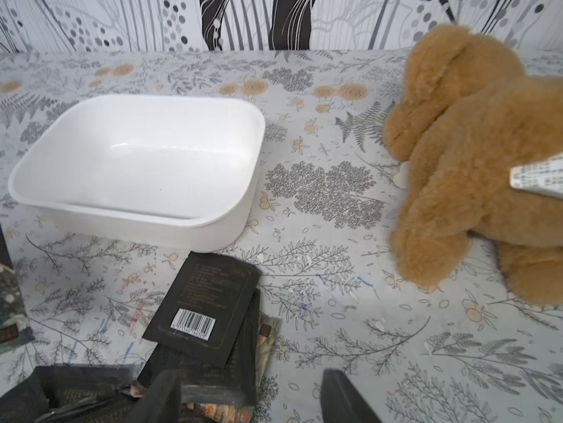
<question>If the two vertical halves of the frame changed places, would the tan plush toy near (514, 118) be found to the right of the centre line?
A: no
B: yes</question>
<answer>A</answer>
<question>Which edge of the photo, left or right, is the tan plush toy nearer to?
A: left
B: right</question>
<answer>B</answer>
